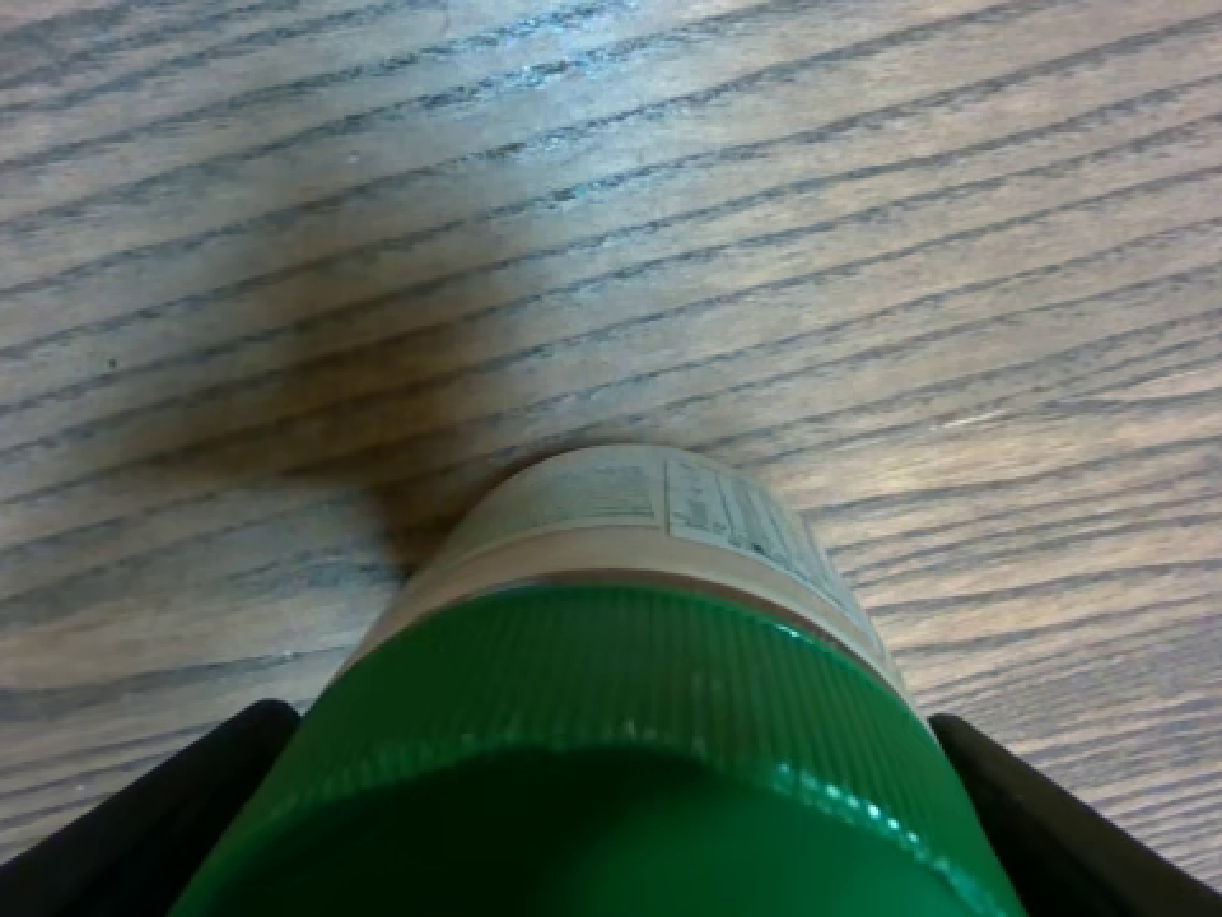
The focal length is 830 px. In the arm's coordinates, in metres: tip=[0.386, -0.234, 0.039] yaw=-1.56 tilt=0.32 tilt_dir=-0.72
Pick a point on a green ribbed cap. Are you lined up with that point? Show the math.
Green ribbed cap: pixel (609, 714)
Going straight down, the gripper lands at: (546, 601)
Offset right in the picture: about -0.006 m, ignoring height (the point only appears right of the landing spot because of the viewpoint)
Offset up in the picture: about 0.022 m, ignoring height (the point only appears below the landing spot because of the viewpoint)
Picture right, in the arm's axes = (cos(yaw), sin(yaw)) = (cos(-1.56), sin(-1.56)) = (0.011, -1.000)
Picture up, in the arm's axes = (-sin(yaw), cos(yaw)) = (1.000, 0.011)
Move = offset right * picture right + offset up * picture up = -0.006 * (0.011, -1.000) + 0.022 * (1.000, 0.011) = (0.022, 0.006) m
Goal = tip + move = (0.386, -0.234) + (0.022, 0.006) = (0.408, -0.228) m
Length of the move = sqrt(0.022^2 + 0.006^2) = 0.023 m
Lined up (within 0.02 m)? 0.023 >= 0.02, so no
